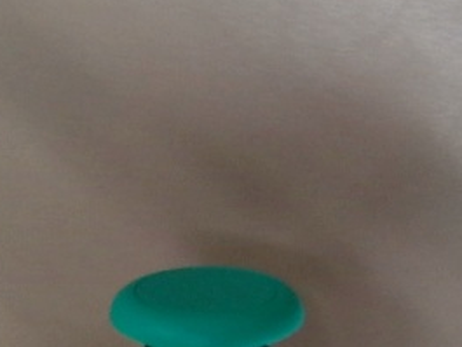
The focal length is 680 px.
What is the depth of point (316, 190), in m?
0.21
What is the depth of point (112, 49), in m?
0.20
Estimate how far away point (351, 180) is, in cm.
20.5
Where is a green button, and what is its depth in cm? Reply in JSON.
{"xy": [204, 319], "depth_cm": 13.4}
